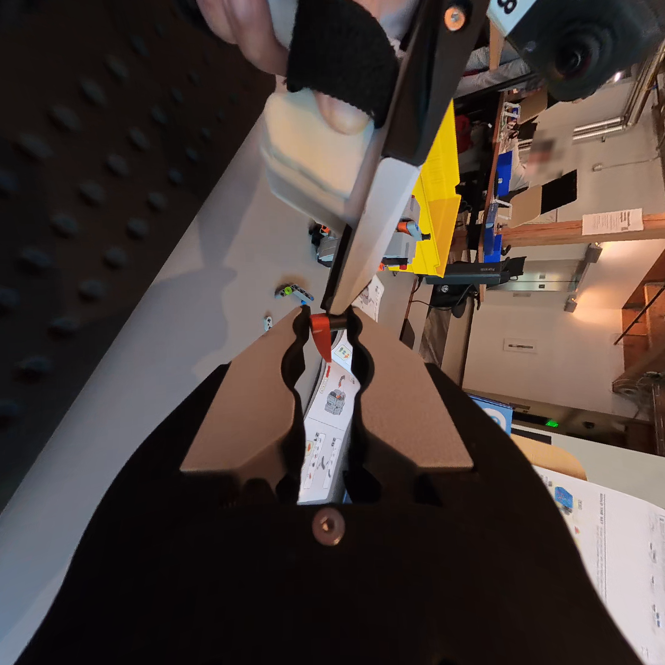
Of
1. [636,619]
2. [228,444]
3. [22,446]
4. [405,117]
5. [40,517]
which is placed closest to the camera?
[228,444]

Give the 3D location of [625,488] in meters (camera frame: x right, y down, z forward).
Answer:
(3.436, 1.835, 3.273)

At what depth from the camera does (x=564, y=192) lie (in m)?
2.045

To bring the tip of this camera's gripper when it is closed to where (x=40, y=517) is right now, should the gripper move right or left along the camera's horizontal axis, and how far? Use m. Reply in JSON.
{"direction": "left", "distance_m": 0.157}

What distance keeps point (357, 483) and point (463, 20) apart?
46.0 cm

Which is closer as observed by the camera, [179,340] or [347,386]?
[179,340]

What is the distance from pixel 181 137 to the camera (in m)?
0.177

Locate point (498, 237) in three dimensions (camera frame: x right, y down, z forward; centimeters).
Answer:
(134.0, -76.9, 225.6)

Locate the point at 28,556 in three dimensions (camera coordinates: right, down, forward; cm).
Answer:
(-16.2, 11.9, 14.8)

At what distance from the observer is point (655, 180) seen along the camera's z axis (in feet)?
15.420

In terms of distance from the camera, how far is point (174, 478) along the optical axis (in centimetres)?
6.2

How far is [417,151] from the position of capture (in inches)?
3.71

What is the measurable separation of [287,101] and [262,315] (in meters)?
0.198

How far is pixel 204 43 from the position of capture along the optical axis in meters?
0.185

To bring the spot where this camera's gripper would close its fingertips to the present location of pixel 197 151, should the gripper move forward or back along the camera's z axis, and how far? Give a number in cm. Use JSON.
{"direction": "forward", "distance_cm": 3.4}

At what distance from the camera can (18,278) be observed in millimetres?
123

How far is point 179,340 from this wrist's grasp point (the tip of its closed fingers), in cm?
12.6

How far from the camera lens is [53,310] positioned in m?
0.134

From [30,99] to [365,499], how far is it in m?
0.475

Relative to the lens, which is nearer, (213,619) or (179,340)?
(213,619)

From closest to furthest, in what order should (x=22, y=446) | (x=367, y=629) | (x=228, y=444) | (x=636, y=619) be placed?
(x=367, y=629) < (x=228, y=444) < (x=22, y=446) < (x=636, y=619)

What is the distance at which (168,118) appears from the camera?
17.0 centimetres

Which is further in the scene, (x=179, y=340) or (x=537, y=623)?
(x=179, y=340)

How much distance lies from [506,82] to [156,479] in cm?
342.9

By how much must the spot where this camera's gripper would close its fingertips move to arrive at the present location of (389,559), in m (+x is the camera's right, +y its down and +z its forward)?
(0.011, 0.051, -0.107)

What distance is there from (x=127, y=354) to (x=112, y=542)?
159 millimetres

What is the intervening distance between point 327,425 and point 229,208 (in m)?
0.297
